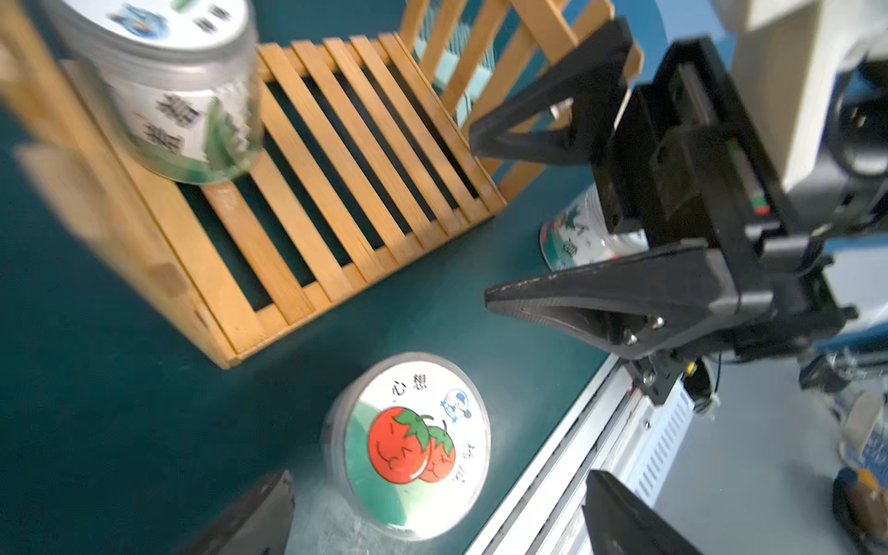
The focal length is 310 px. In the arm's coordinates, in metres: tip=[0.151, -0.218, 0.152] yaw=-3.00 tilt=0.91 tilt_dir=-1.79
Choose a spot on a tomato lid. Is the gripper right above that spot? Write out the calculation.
Tomato lid: at (409, 446)
Going straight down, the gripper lands at: (386, 461)
Gap right in the image ≈ 0.011 m
Gap up in the image ≈ 0.006 m
Image right, in the arm's axes = (cos(yaw), sin(yaw)) = (cos(-3.00), sin(-3.00)) = (-0.990, -0.141)
Image up, in the arm's axes = (-sin(yaw), cos(yaw)) = (0.141, -0.990)
Move = gap right × image right + gap up × image up = 0.011 × (-0.990, -0.141) + 0.006 × (0.141, -0.990) = (-0.010, -0.007) m
Target = tip + move = (0.151, -0.218) + (-0.010, -0.007) = (0.141, -0.225) m
Distance to move = √((-0.010)² + (-0.007)²) = 0.012 m
Lined up (within 0.02 m)? 0.012 < 0.02, so yes
